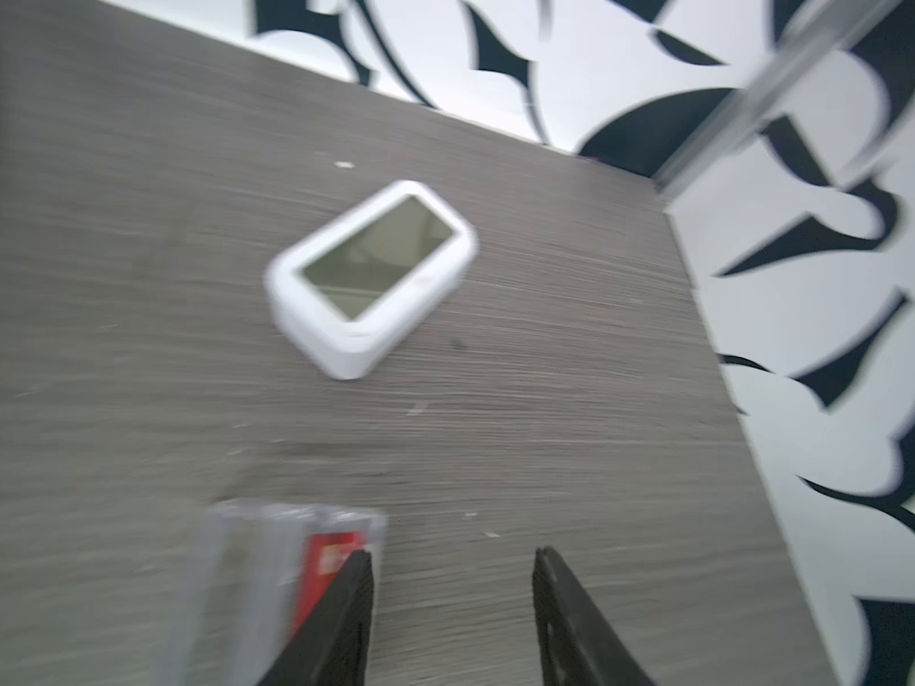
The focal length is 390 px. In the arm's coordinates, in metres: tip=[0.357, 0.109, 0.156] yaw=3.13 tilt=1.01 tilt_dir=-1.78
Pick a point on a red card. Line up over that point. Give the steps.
Red card: pixel (327, 558)
Spot straight below the gripper: (389, 573)
Error right in the picture ≈ -0.033 m
Error up in the picture ≈ 0.005 m
Picture right, in the arm's axes = (cos(yaw), sin(yaw)) = (cos(3.13), sin(3.13)) = (-1.000, 0.012)
Picture up, in the arm's axes = (-sin(yaw), cos(yaw)) = (-0.012, -1.000)
Move = error right × picture right + error up × picture up = -0.033 × (-1.000, 0.012) + 0.005 × (-0.012, -1.000) = (0.033, -0.005) m
Goal = tip + move = (0.357, 0.109) + (0.033, -0.005) = (0.390, 0.104) m
Distance to move = √(0.033² + (-0.005)²) = 0.033 m
Lined up to begin with (within 0.02 m)? 0.033 ≥ 0.02, so no
